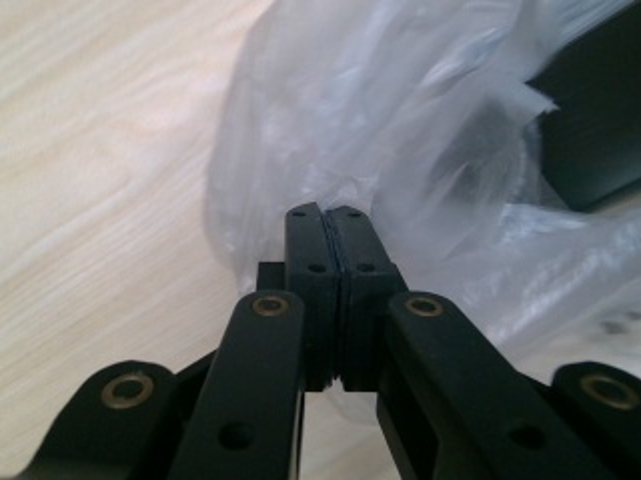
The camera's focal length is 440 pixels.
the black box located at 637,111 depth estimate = 15 centimeters
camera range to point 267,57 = 16 centimeters
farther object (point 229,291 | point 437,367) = point 229,291
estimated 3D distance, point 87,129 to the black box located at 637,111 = 19 centimeters
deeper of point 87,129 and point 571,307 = point 87,129
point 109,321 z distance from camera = 15 centimeters
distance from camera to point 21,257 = 16 centimeters
